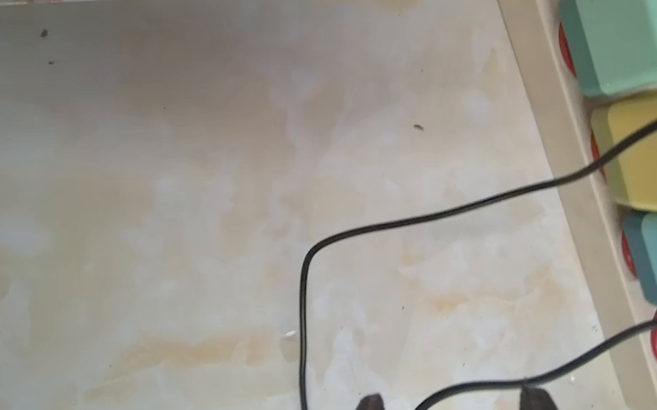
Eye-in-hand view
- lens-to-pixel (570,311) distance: 0.207 m
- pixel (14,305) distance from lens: 0.185 m
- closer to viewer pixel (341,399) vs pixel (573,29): Pixel (573,29)
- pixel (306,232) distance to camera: 0.193 m
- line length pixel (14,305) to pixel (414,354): 0.143 m
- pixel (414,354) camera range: 0.200 m
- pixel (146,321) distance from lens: 0.189 m
